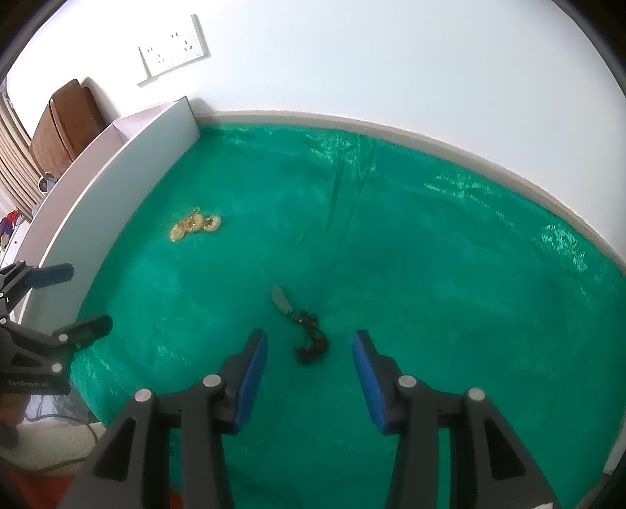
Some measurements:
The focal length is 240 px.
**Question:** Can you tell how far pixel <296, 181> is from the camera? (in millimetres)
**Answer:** 297

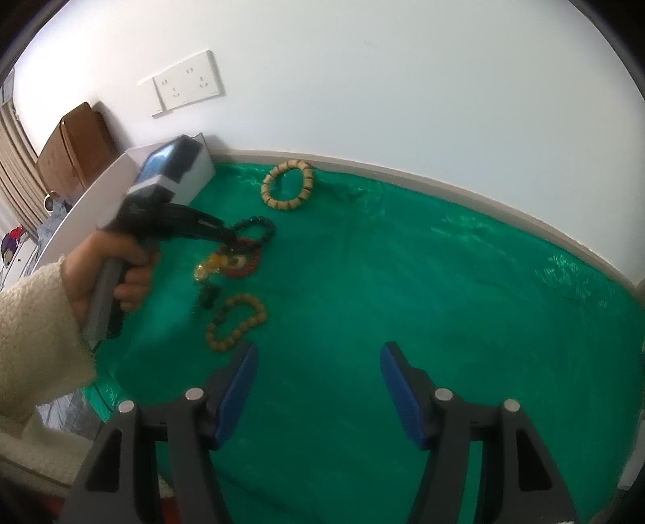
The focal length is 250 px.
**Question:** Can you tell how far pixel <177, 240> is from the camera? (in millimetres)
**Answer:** 361

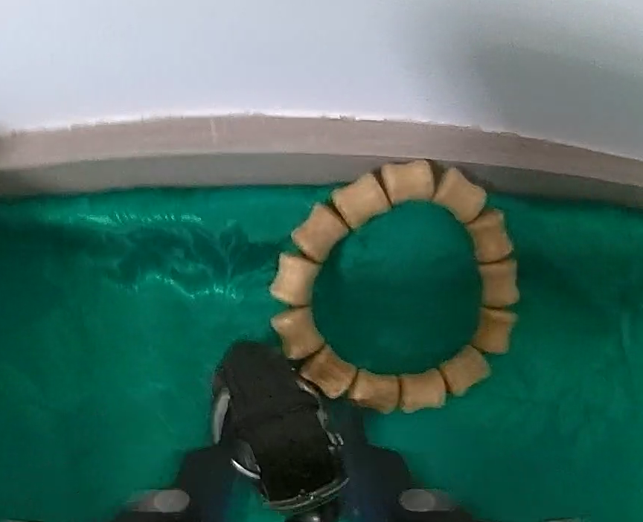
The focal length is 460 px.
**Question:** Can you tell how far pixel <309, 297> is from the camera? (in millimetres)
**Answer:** 165

